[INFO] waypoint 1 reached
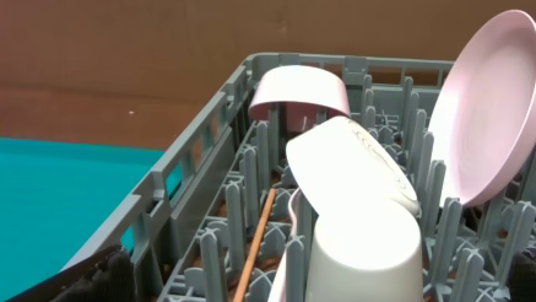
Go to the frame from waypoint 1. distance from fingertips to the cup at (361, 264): 0.107 meters
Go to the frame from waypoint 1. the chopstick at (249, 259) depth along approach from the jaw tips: 0.165 meters
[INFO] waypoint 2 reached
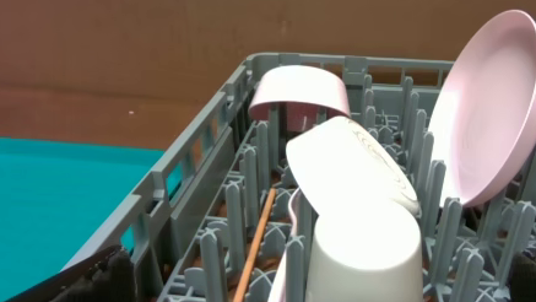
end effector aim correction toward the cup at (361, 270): Right 0.019 meters / down 0.075 meters
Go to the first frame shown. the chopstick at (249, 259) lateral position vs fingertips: Left 0.057 meters
